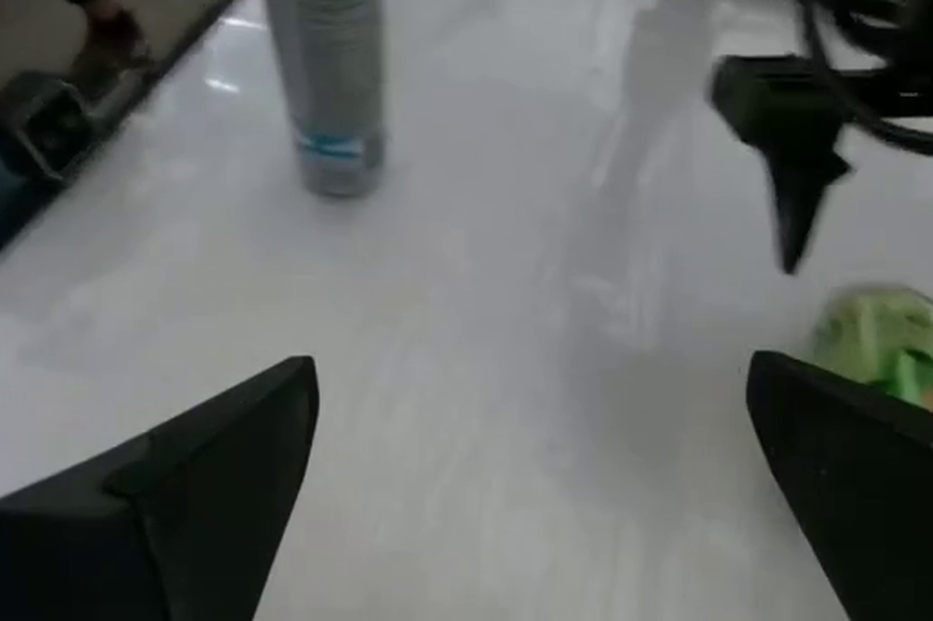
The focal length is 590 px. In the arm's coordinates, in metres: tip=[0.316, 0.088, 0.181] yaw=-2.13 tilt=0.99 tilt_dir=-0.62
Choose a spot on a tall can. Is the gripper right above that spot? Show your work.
Tall can: at (324, 0)
Where the gripper would land: (463, 584)
Error right in the image ≈ -0.077 m
Error up in the image ≈ 0.204 m
Image right, in the arm's axes = (cos(yaw), sin(yaw)) = (cos(-2.13), sin(-2.13)) = (-0.531, -0.848)
Image up, in the arm's axes = (-sin(yaw), cos(yaw)) = (0.848, -0.531)
Move = error right × image right + error up × image up = -0.077 × (-0.531, -0.848) + 0.204 × (0.848, -0.531) = (0.214, -0.043) m
New position = tip + move = (0.316, 0.088) + (0.214, -0.043) = (0.530, 0.045) m
Distance to move = √(0.214² + (-0.043)²) = 0.218 m
Lined up (within 0.02 m)? 0.218 ≥ 0.02, so no
